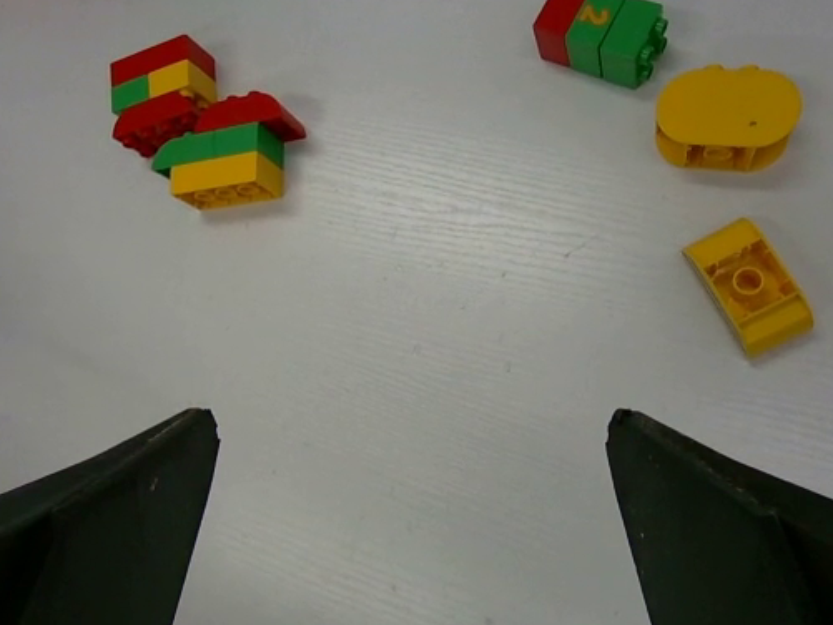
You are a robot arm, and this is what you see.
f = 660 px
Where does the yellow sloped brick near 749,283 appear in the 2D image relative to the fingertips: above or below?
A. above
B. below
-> A. above
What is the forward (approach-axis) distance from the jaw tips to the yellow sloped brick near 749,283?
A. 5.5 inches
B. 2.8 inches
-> A. 5.5 inches
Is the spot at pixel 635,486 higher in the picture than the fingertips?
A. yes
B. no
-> B. no
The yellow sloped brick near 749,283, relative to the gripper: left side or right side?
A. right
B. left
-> A. right
